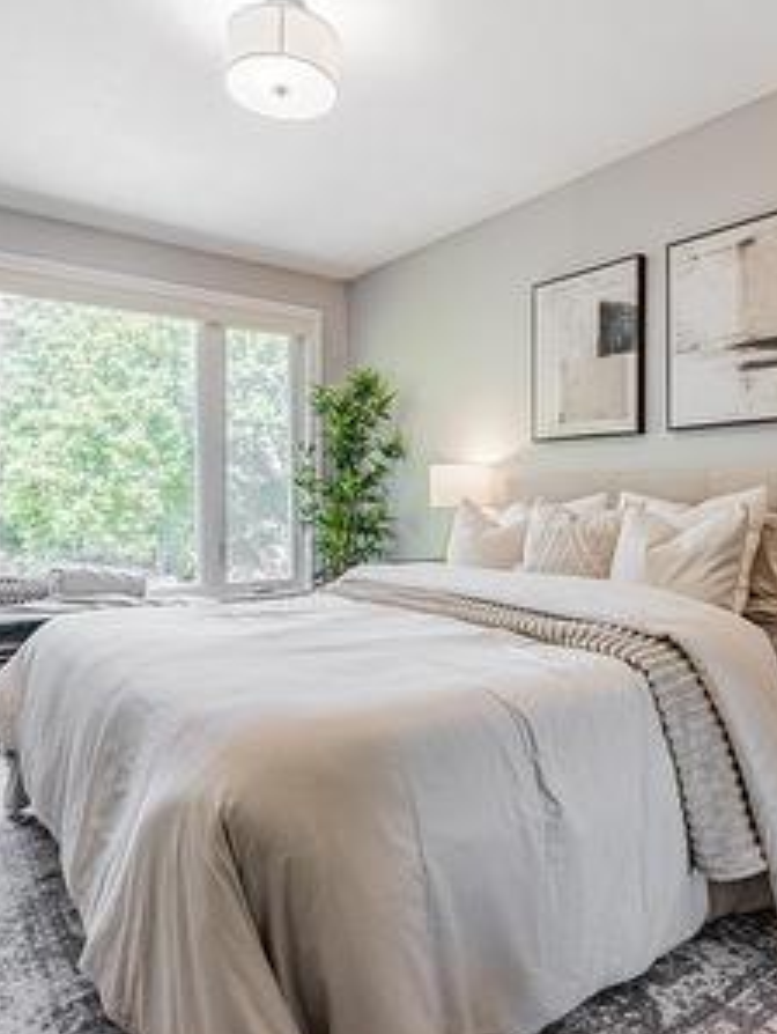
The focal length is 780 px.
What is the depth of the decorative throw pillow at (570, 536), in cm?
307.4
